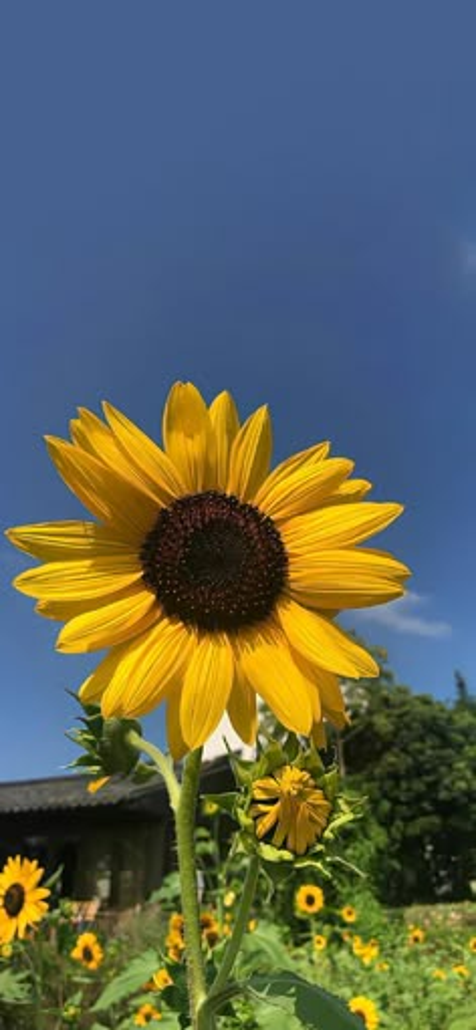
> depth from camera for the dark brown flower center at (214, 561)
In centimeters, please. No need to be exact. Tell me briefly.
Roughly 56 centimeters from the viewpoint.
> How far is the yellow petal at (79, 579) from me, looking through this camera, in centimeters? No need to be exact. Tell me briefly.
About 54 centimeters from the camera.
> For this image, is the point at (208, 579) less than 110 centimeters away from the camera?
yep
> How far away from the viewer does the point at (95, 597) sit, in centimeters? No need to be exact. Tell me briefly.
54 centimeters from the camera.
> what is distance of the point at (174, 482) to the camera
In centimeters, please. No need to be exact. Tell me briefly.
Looks like 56 centimeters.
